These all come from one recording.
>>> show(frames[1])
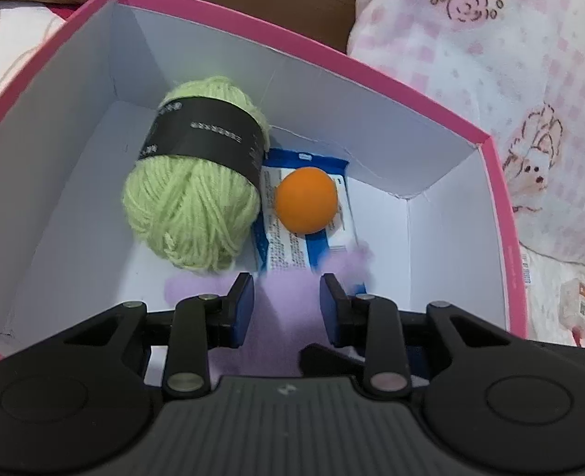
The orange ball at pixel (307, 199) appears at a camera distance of 20.6 cm.
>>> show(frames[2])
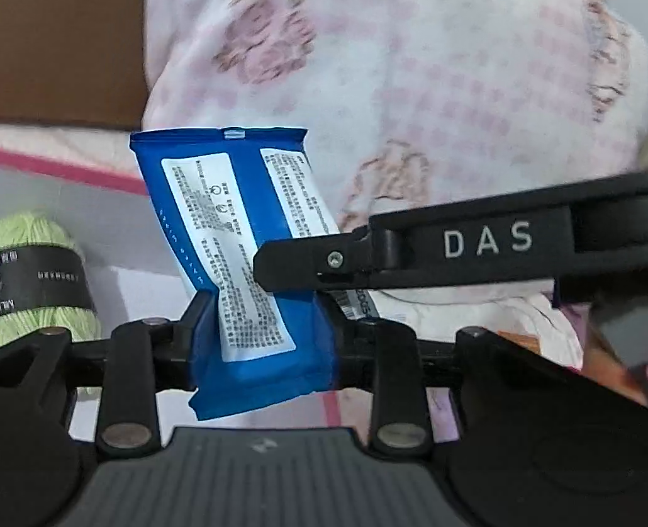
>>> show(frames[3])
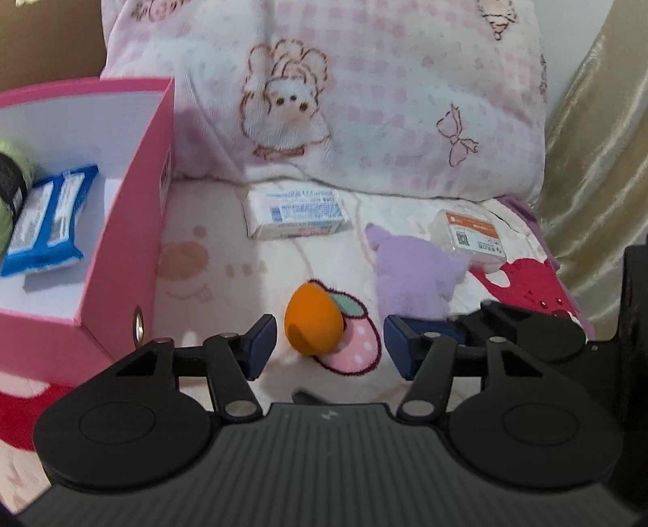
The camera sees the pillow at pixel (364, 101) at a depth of 27.6 cm.
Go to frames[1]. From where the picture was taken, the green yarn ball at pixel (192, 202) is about 16.5 cm away.
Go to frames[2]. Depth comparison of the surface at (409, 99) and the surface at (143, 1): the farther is the surface at (409, 99).
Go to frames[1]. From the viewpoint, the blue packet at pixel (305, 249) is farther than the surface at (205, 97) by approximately 3.9 cm.
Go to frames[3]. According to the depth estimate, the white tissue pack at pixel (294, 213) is 25.3 cm from the camera.
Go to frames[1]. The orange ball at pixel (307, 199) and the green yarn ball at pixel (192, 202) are 7.1 cm apart.
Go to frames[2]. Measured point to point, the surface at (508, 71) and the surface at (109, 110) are 37.0 cm apart.
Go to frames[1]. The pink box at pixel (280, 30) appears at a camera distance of 17.4 cm.
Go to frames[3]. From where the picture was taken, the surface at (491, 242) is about 30.9 cm away.
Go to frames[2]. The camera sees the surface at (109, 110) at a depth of 36.2 cm.
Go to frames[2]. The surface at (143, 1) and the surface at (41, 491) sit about 35.5 cm from each other.
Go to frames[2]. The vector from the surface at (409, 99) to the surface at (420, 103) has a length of 1.0 cm.
